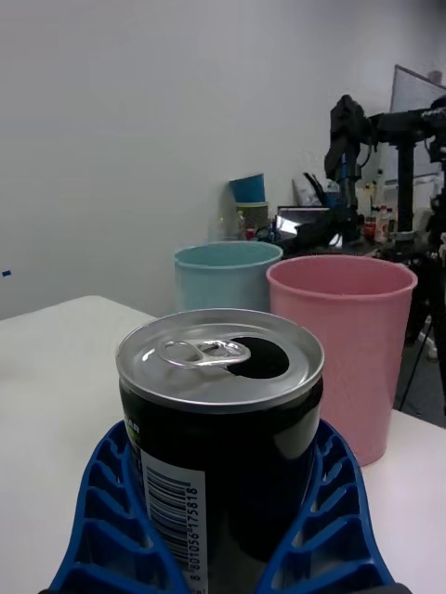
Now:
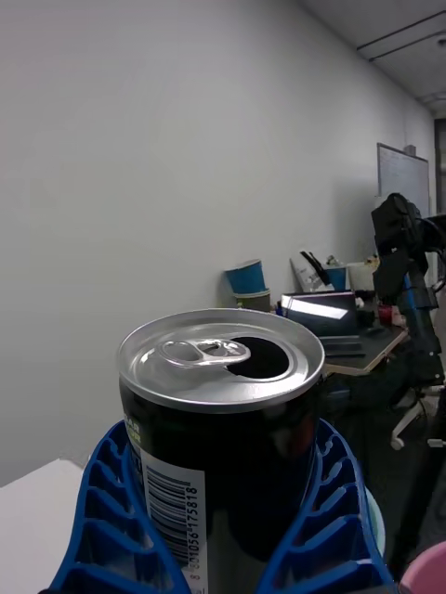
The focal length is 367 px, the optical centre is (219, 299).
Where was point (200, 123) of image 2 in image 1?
[216, 30]
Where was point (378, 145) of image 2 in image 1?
[396, 67]
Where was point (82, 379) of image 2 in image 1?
[101, 258]
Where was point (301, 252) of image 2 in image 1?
[304, 174]
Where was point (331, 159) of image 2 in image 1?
[346, 79]
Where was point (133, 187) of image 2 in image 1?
[150, 89]
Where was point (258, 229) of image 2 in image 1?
[264, 145]
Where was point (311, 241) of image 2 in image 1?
[315, 163]
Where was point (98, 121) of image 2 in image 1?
[121, 19]
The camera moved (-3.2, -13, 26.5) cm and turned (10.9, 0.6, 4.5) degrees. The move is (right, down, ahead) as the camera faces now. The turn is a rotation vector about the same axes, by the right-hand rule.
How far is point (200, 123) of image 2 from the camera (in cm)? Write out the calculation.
Same point in image 1: (216, 30)
Lens distortion: too large to triangulate
Estimated depth ~ 179.0 cm
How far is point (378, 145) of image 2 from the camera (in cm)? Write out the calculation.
Same point in image 1: (396, 67)
Lens distortion: too large to triangulate
Estimated depth ~ 284.8 cm
